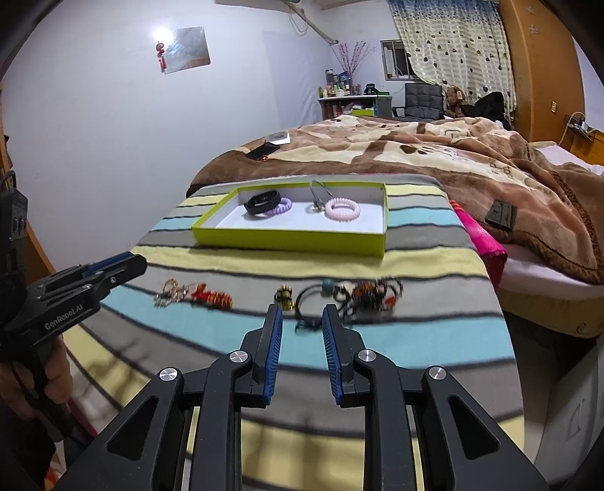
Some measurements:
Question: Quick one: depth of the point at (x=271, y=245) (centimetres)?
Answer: I'd say 29.3 centimetres.

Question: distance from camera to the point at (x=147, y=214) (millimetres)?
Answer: Close to 1337 millimetres.

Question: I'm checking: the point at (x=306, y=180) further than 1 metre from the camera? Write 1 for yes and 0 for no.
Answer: 0

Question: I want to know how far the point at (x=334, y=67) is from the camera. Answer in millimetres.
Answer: Approximately 2177 millimetres.

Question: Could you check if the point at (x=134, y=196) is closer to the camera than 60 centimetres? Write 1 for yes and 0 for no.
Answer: 0

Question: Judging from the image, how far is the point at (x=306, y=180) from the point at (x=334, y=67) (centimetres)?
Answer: Looks like 277.9 centimetres.

